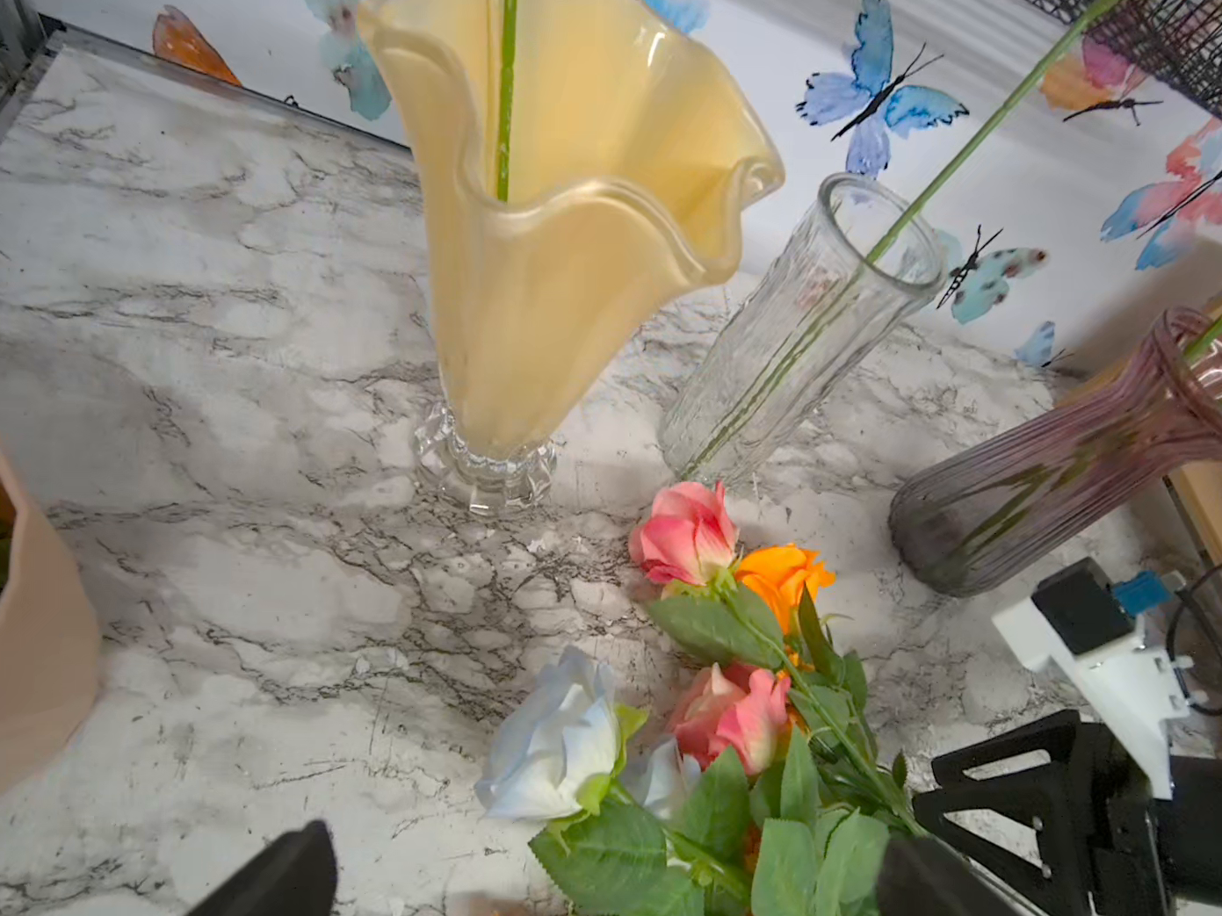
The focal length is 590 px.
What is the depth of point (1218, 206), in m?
0.563
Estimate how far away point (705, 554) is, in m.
0.335
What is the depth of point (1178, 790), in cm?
24.0
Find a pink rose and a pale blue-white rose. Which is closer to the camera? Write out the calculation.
Pink rose: at (687, 537), depth: about 33.5 cm
Pale blue-white rose: at (558, 739), depth: about 23.0 cm
Compare the depths: 23.0 < 33.5
Answer: pale blue-white rose
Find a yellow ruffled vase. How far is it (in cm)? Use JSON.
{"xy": [639, 146], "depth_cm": 25.1}
